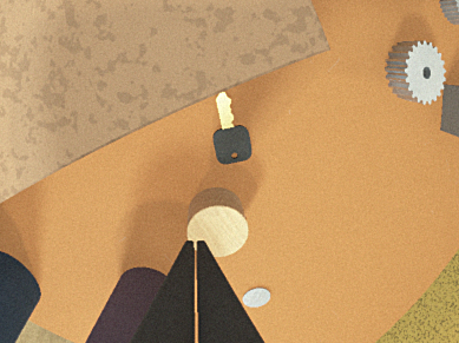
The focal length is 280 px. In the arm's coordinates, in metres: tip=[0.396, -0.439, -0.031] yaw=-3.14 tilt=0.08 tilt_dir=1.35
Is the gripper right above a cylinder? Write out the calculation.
Cylinder: at (217, 221)
Going straight down, the gripper lands at: (195, 228)
Gap right in the picture: about 0.013 m
Gap up in the picture: about 0.005 m
Picture right, in the arm's axes = (cos(yaw), sin(yaw)) = (cos(-3.14), sin(-3.14)) = (-1.000, -0.002)
Picture up, in the arm's axes = (-sin(yaw), cos(yaw)) = (0.002, -1.000)
Move = gap right * picture right + gap up * picture up = 0.013 * (-1.000, -0.002) + 0.005 * (0.002, -1.000) = (-0.013, -0.005) m
Goal = tip + move = (0.396, -0.439) + (-0.013, -0.005) = (0.383, -0.444) m
Length of the move = sqrt((-0.013)^2 + (-0.005)^2) = 0.014 m
Lined up (within 0.02 m)? 0.014 < 0.02, so yes
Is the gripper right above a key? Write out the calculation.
Key: at (230, 136)
Going straight down, the gripper lands at: (195, 228)
Gap right in the picture: about 0.021 m
Gap up in the picture: about 0.050 m
Picture right, in the arm's axes = (cos(yaw), sin(yaw)) = (cos(-3.14), sin(-3.14)) = (-1.000, -0.002)
Picture up, in the arm's axes = (-sin(yaw), cos(yaw)) = (0.002, -1.000)
Move = gap right * picture right + gap up * picture up = 0.021 * (-1.000, -0.002) + 0.050 * (0.002, -1.000) = (-0.021, -0.050) m
Goal = tip + move = (0.396, -0.439) + (-0.021, -0.050) = (0.375, -0.489) m
Length of the move = sqrt((-0.021)^2 + (-0.050)^2) = 0.054 m
Lined up (within 0.02 m)? 0.054 >= 0.02, so no
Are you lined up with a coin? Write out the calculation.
Coin: at (256, 296)
Going straight down, the gripper lands at: (195, 228)
Gap right in the picture: about 0.051 m
Gap up in the picture: about -0.087 m
Picture right, in the arm's axes = (cos(yaw), sin(yaw)) = (cos(-3.14), sin(-3.14)) = (-1.000, -0.002)
Picture up, in the arm's axes = (-sin(yaw), cos(yaw)) = (0.002, -1.000)
Move = gap right * picture right + gap up * picture up = 0.051 * (-1.000, -0.002) + (-0.087) * (0.002, -1.000) = (-0.051, 0.087) m
Goal = tip + move = (0.396, -0.439) + (-0.051, 0.087) = (0.345, -0.352) m
Length of the move = sqrt((-0.051)^2 + 0.087^2) = 0.101 m
Lined up (within 0.02 m)? 0.101 >= 0.02, so no
